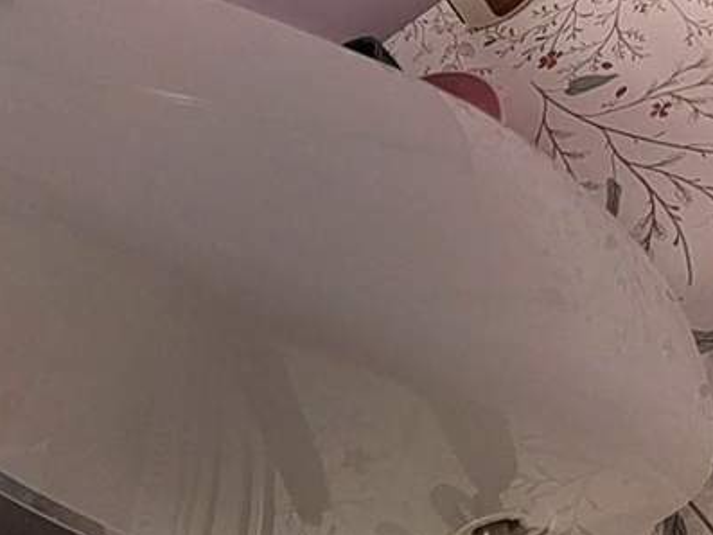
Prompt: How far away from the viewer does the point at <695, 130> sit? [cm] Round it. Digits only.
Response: 24

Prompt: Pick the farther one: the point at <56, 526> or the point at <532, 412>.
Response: point at <56, 526>

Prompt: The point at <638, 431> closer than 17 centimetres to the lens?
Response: Yes.

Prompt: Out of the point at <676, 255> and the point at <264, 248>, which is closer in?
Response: point at <264, 248>

